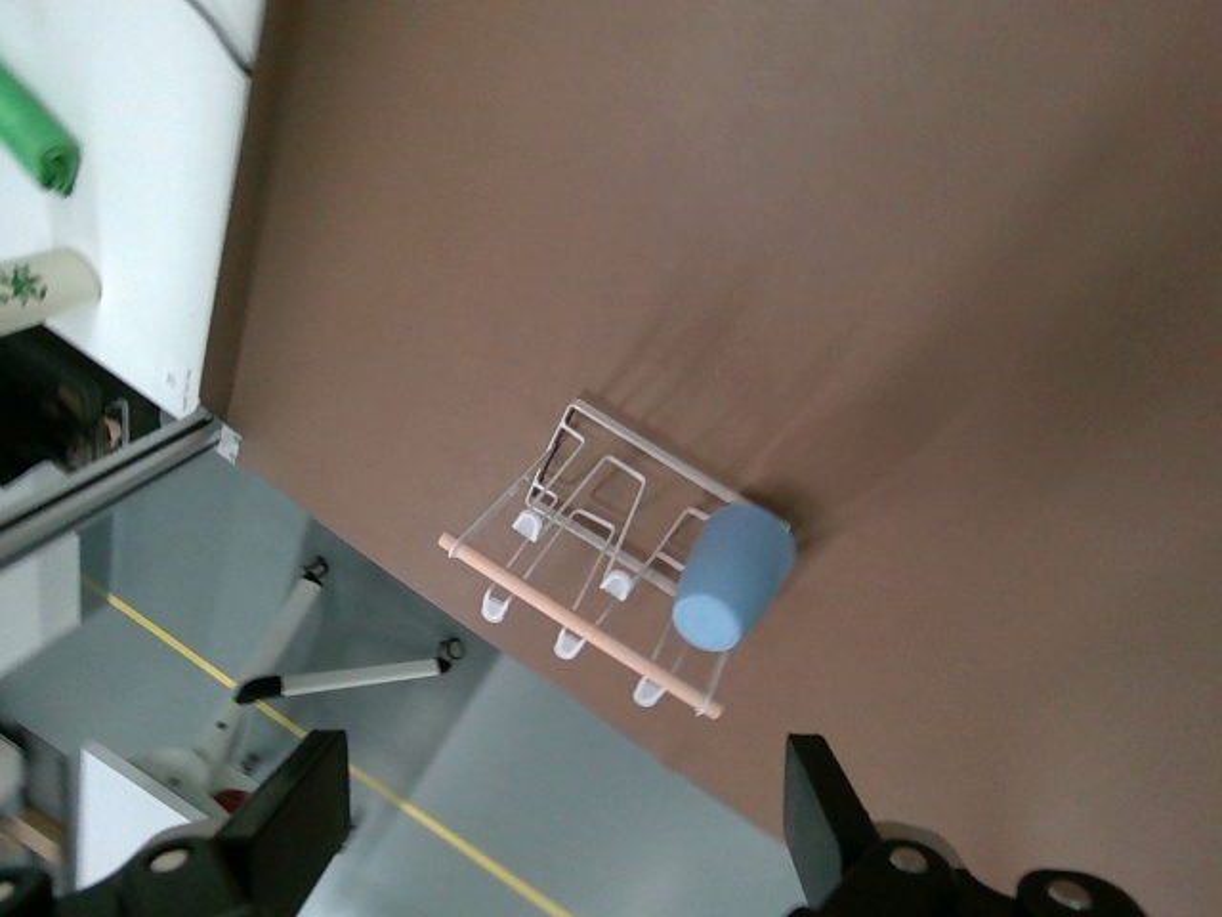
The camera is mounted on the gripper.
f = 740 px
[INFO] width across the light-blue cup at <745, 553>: 3 inches.
